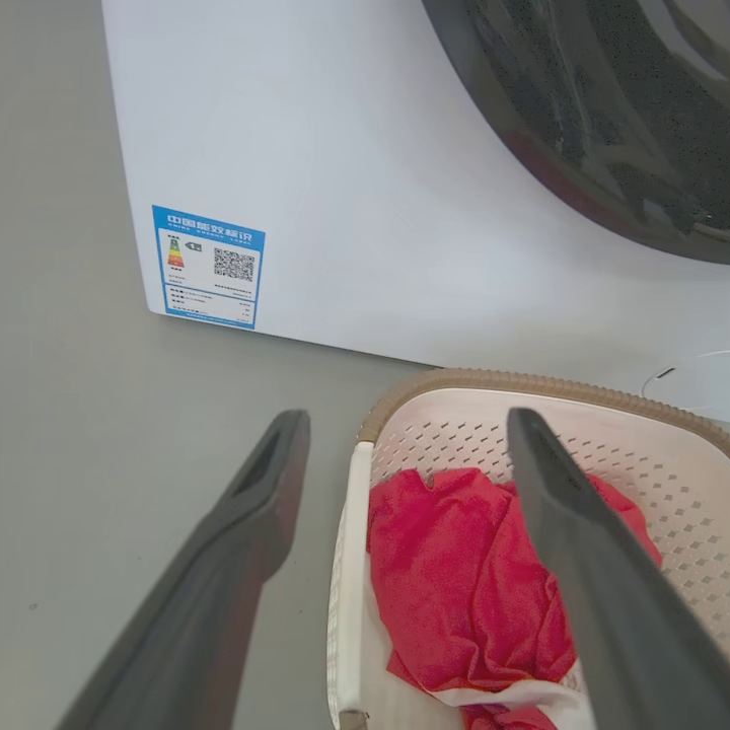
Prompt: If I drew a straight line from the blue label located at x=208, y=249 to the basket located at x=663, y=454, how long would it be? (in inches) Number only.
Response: 14.8

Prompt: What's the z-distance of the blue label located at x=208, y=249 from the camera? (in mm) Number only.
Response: 359

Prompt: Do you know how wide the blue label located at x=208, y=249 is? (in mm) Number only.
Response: 74

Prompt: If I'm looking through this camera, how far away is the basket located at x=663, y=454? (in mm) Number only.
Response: 383

